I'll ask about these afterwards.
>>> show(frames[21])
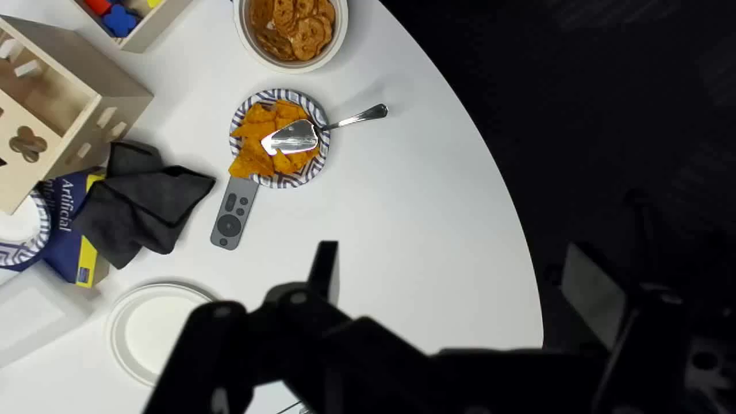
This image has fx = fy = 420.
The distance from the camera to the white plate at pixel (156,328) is 76.6 cm.
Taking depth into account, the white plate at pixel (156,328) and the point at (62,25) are 51.0 cm apart.
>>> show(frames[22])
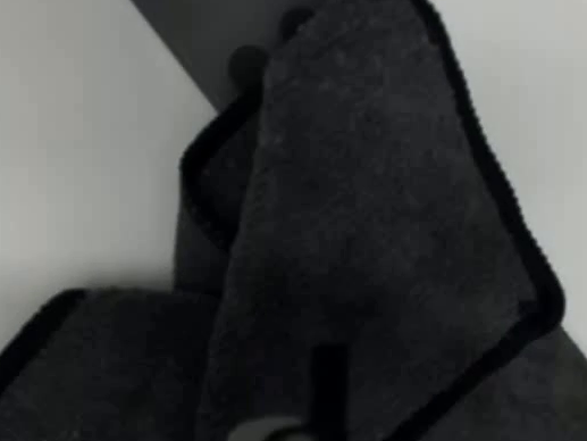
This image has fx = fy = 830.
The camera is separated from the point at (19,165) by 22.2 cm.
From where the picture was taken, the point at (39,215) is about 22.2 cm away.
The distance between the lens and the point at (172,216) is 23.3 cm.
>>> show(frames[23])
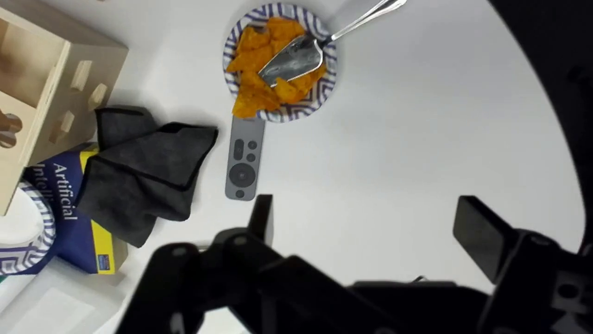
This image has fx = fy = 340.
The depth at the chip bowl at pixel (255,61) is 43.9 cm.
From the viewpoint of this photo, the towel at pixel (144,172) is 45.6 cm away.
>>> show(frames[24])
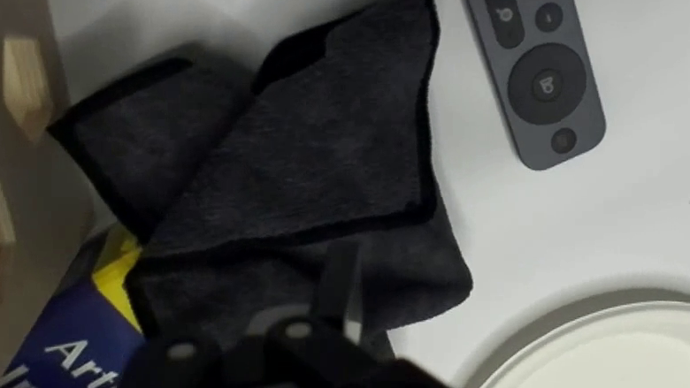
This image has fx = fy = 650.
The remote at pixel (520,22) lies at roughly 29.0 cm from the camera.
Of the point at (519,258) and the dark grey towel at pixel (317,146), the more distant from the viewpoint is the point at (519,258).
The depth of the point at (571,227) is 34.1 cm.
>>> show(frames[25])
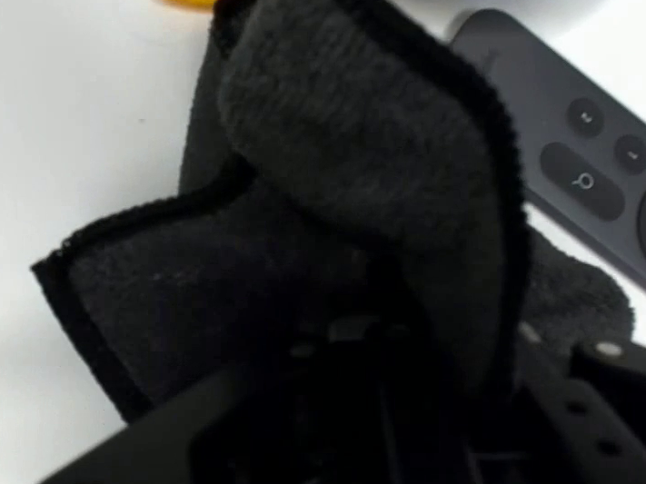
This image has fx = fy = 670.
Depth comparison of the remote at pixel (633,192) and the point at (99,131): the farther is the remote at pixel (633,192).
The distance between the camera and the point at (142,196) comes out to 18.7 cm.
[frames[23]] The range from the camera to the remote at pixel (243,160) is 51.5 cm.
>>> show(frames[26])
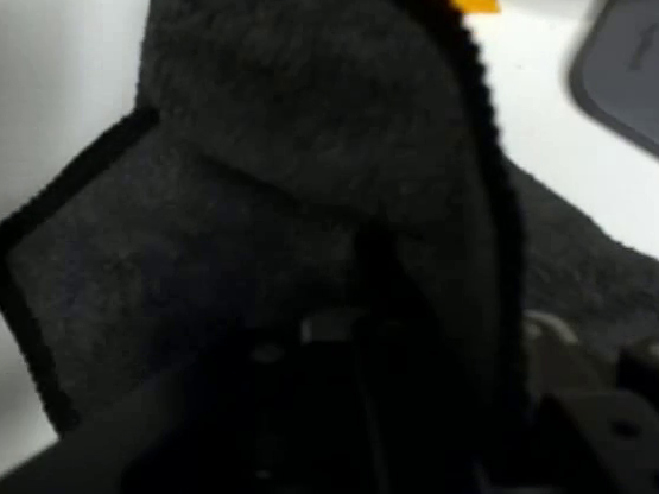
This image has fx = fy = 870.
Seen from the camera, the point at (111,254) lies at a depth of 14.8 cm.
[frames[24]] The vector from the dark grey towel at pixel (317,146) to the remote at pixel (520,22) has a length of 11.2 cm.
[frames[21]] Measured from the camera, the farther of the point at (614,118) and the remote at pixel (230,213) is the point at (614,118).
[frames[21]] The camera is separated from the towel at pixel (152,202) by 64.6 cm.
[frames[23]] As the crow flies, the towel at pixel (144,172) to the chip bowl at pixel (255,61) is 20.9 cm.
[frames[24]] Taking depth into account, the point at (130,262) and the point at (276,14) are 12.0 cm apart.
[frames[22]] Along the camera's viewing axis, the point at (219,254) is 22.6 cm out.
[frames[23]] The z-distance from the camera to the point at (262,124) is 49.9 cm.
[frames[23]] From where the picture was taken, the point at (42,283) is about 48.6 cm away.
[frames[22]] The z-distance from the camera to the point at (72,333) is 21.8 cm.
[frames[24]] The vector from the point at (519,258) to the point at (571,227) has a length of 3.3 cm.
